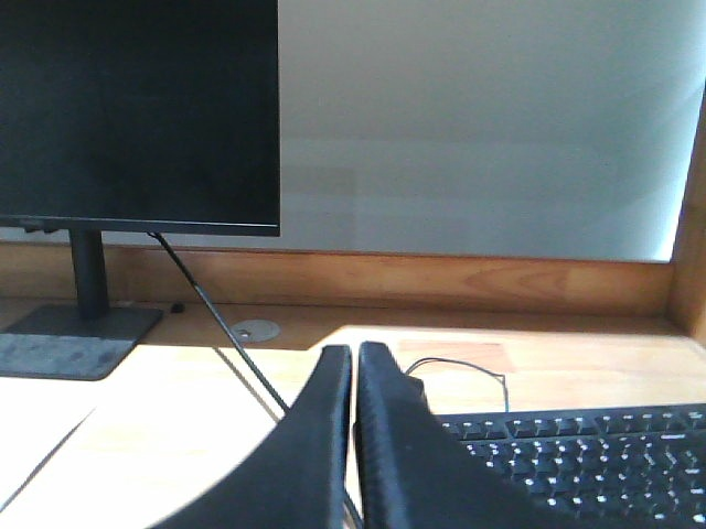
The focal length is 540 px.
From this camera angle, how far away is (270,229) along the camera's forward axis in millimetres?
579

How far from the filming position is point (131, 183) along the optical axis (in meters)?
0.58

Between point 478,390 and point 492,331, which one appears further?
point 492,331

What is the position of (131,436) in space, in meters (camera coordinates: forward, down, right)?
(0.501, 0.173, -0.201)

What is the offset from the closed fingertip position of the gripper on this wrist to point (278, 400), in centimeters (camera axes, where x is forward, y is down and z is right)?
(37.3, 10.8, -6.7)

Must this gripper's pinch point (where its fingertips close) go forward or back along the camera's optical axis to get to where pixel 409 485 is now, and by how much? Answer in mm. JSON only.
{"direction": "back", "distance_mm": 54}

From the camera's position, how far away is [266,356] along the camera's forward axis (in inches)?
25.53

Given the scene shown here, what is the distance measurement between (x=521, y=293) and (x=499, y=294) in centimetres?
3.1

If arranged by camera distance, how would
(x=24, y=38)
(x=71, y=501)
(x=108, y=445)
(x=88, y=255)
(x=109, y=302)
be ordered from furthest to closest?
(x=109, y=302), (x=88, y=255), (x=24, y=38), (x=108, y=445), (x=71, y=501)

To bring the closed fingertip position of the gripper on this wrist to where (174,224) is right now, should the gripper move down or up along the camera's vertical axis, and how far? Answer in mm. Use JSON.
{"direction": "up", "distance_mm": 55}

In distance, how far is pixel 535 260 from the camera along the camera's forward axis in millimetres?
762

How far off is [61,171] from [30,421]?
25.2 centimetres

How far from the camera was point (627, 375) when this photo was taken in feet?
2.06

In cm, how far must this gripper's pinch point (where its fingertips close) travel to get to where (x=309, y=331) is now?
60.4

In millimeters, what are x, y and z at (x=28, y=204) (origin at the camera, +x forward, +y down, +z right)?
(587, -47, -347)

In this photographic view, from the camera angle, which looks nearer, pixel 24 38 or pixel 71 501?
pixel 71 501

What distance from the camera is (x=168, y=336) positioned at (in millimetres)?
689

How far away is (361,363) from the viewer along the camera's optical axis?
105 mm

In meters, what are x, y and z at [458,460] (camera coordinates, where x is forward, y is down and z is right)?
(0.074, 0.029, 0.014)

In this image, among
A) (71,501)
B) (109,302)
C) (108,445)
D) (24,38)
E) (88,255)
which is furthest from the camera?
(109,302)

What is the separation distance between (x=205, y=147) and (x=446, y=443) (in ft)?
1.73

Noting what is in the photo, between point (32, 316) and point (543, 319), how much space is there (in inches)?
27.20

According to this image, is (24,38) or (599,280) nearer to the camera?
(24,38)

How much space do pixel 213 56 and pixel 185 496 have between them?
402 millimetres

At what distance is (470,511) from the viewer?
0.06 meters

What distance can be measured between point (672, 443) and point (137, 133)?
577mm

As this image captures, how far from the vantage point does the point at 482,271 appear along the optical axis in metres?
0.77
